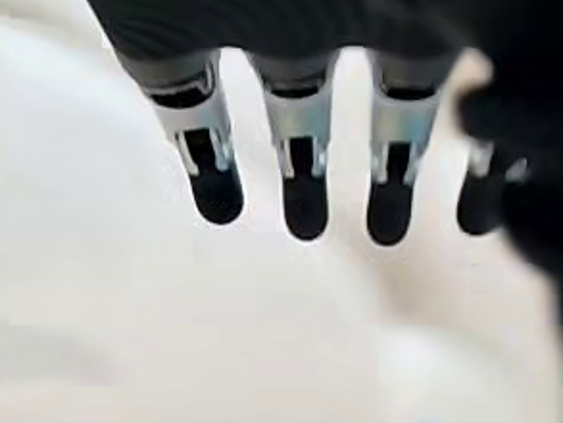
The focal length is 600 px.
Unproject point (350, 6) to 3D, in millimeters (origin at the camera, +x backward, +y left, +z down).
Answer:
(-81, -9, -25)

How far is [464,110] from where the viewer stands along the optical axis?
0.214 feet

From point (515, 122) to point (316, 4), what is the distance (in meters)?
0.034

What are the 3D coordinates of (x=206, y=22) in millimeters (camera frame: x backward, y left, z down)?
(-91, 9, -25)

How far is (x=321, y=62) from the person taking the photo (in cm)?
12.7

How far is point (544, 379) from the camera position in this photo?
1.432ft

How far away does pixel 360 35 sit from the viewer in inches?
3.45

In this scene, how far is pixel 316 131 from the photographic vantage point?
0.532 ft

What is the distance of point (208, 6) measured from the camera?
8.7 cm

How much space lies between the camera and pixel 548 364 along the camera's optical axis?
1.452ft

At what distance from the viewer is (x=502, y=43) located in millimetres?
57

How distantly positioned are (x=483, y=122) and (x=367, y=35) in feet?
0.098

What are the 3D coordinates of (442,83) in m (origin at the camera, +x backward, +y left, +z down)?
(-0.129, -0.034, -0.026)

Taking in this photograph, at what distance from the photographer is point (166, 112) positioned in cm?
14.6
